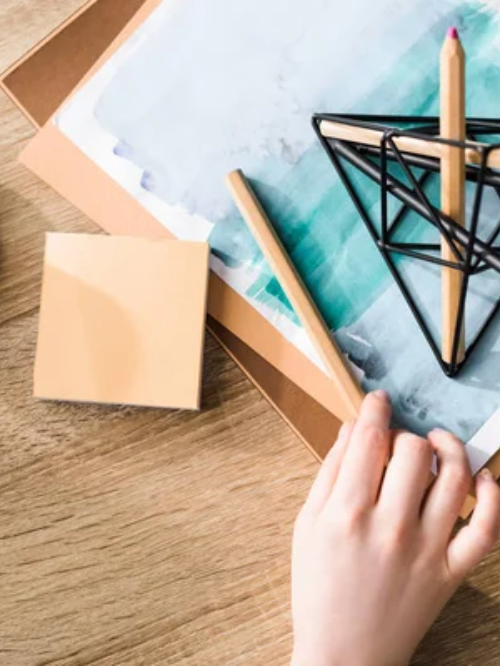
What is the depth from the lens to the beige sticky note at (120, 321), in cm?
53.3
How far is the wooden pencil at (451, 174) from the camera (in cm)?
47.7
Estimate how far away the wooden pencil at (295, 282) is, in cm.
53.4
